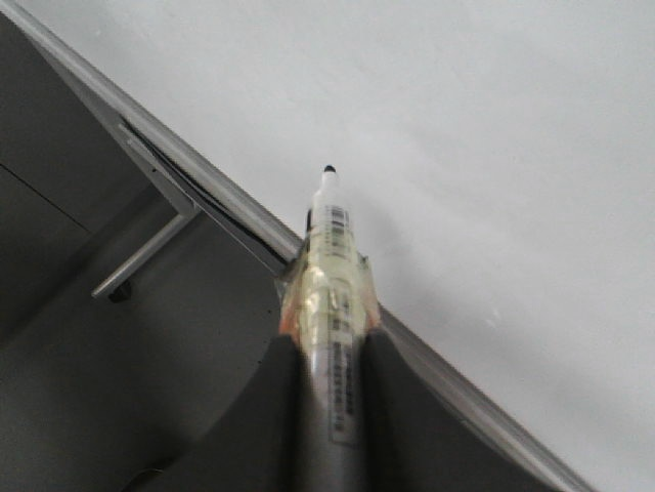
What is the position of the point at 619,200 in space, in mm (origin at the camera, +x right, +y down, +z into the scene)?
(100, -12, 176)

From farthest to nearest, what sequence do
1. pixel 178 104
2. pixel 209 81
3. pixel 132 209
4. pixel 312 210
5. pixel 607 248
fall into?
pixel 132 209, pixel 178 104, pixel 209 81, pixel 607 248, pixel 312 210

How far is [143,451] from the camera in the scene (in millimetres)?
1108

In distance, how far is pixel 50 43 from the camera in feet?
1.31

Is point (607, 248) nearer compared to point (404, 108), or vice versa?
point (607, 248)

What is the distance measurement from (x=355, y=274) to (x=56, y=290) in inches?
51.71

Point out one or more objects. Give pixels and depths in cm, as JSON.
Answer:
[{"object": "marker", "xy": [330, 278], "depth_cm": 12.4}]

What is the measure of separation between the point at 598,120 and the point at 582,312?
3.02 inches

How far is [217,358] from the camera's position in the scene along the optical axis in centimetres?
116.7

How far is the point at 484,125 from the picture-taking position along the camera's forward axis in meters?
0.20

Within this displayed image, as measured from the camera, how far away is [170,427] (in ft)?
3.68

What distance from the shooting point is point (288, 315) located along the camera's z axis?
12.6 cm

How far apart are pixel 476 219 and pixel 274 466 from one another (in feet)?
0.56

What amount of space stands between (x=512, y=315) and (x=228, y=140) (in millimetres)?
192

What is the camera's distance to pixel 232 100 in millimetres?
292

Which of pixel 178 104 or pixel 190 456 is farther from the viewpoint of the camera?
pixel 178 104

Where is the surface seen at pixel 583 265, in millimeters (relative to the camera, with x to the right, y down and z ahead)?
(97, 12, 193)

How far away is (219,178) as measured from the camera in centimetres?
33.2
